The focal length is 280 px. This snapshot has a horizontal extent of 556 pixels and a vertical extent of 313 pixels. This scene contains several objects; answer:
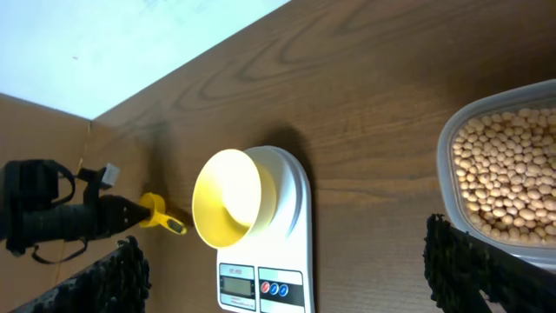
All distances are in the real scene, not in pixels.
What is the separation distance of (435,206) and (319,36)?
28.2cm

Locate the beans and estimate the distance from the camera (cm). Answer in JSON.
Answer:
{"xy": [509, 174], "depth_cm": 20.4}

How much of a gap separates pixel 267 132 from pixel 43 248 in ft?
2.61

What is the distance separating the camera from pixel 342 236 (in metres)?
0.33

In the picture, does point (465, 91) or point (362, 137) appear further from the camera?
point (362, 137)

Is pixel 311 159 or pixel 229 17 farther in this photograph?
pixel 229 17

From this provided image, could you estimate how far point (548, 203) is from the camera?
18.6 cm

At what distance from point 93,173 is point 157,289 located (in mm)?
243

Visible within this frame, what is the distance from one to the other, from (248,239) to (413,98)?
241 millimetres

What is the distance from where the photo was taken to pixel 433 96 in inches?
11.77

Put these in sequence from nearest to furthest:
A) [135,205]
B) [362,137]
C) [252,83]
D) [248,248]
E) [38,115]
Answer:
[362,137] < [248,248] < [252,83] < [135,205] < [38,115]

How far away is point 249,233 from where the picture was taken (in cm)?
30.5

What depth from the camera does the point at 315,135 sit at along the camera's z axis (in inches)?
14.94

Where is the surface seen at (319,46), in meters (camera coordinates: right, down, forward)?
(0.064, -0.159, 0.412)

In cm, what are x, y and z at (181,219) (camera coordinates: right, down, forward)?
(-17.3, 11.9, 51.7)

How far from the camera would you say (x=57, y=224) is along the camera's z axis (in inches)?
16.79

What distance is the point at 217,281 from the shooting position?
0.40 meters

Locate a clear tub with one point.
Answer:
(499,98)

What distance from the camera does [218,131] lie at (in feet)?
1.68
